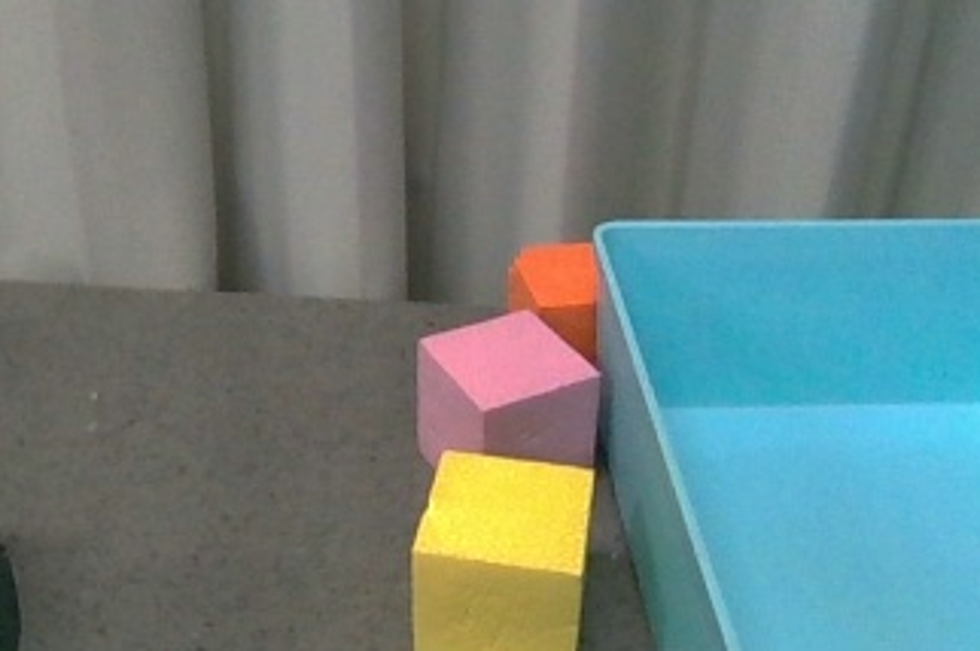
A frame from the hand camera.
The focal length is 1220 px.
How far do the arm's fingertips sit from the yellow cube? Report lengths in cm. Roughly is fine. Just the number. 33
